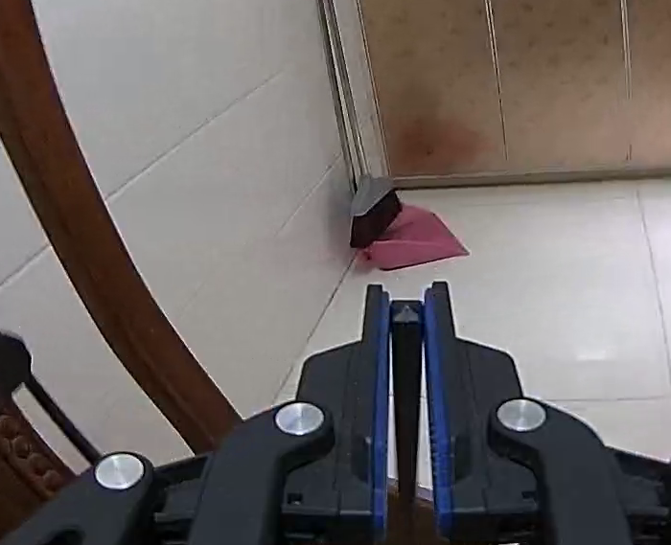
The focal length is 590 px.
How far into the scene is the spot at pixel (358, 95), counting from the camera?
Approx. 1.539m
Work out how far the spot at pixel (644, 72) is from the camera's viewpoint.
Approx. 1.417m
Give the 3D distance separating the spot at pixel (347, 407) and the spot at pixel (586, 289).
Approx. 1.335m
Tell me: the spot at pixel (448, 365) or the spot at pixel (55, 238), which is nearer the camera?
The spot at pixel (448, 365)
which one closer to camera, the spot at pixel (451, 357) or the spot at pixel (586, 289)?
The spot at pixel (451, 357)
Let me know the depth of the spot at pixel (347, 407).
Approx. 0.092m
Can you measure the spot at pixel (448, 365) to the spot at pixel (358, 95)?
Approx. 1.522m
How far is it from the spot at pixel (55, 238) over to the spot at pixel (644, 72)?
Approx. 1.587m
